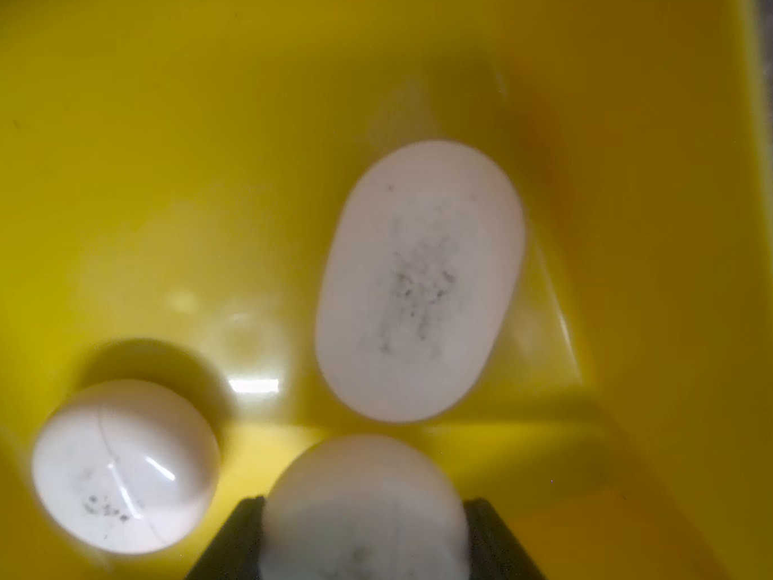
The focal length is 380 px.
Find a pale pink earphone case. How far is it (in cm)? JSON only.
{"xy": [365, 553], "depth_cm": 8.2}
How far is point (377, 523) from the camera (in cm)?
8.3
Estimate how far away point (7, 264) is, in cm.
10.8
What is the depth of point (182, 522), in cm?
10.6
